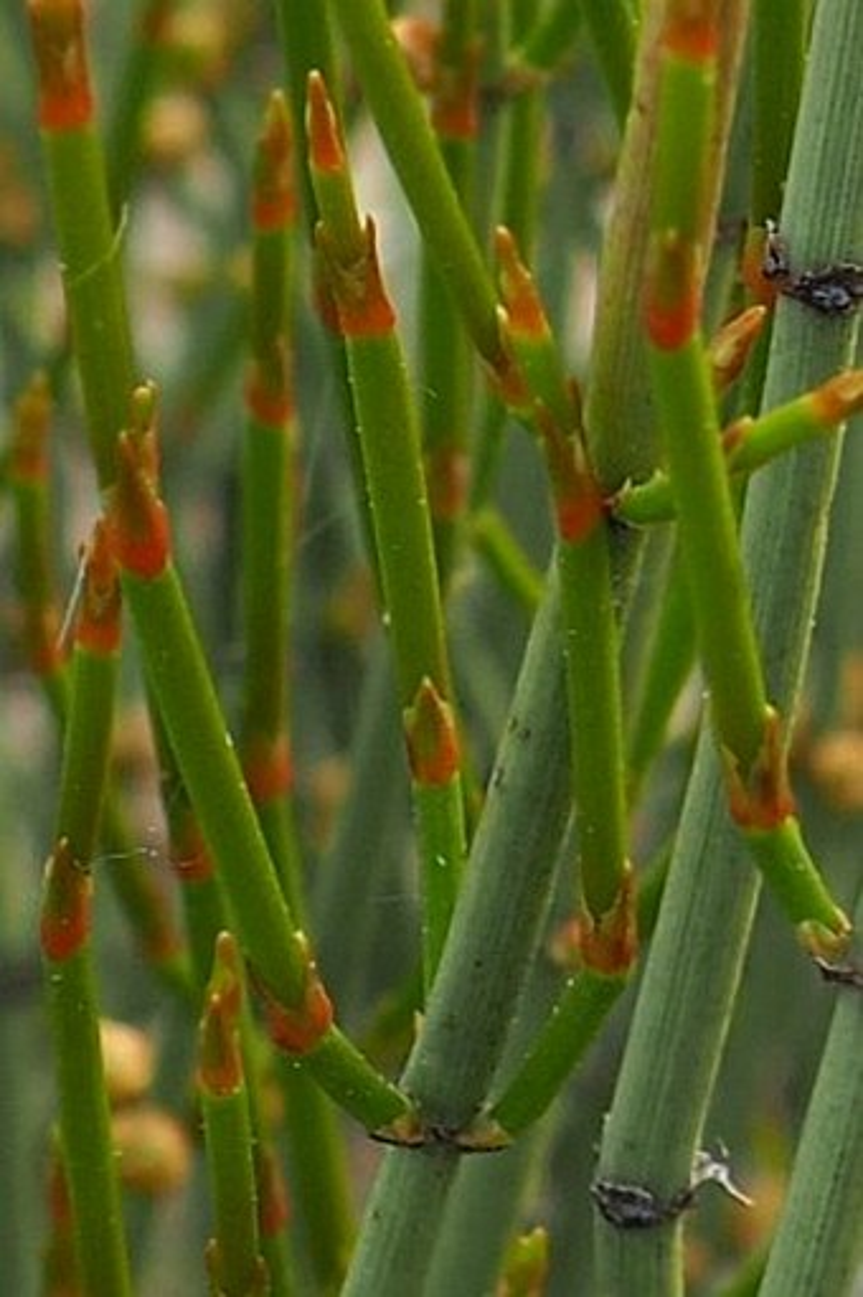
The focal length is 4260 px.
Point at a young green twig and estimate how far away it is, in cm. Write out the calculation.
Pixel: (394, 526)
Opposite edges: (318, 85), (432, 975)
Span in pixels = sqrt((432 - 318)**2 + (975 - 85)**2) = 897 px
Physical span ~ 3.4 cm
Depth = focal length * physical span / span in pixels = 4260 * 3.4 / 897 = 16.1 cm
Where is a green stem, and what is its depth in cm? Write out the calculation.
Pixel: (242, 838)
Opposite edges: (130, 574), (374, 1128)
Span in pixels = sqrt((374 - 130)**2 + (1128 - 574)**2) = 605 px
Physical span ~ 2.3 cm
Depth = focal length * physical span / span in pixels = 4260 * 2.3 / 605 = 16.2 cm
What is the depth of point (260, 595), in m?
0.198
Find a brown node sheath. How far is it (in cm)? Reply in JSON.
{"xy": [138, 508], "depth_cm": 15.8}
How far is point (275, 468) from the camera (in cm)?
19.9
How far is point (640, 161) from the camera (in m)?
0.156
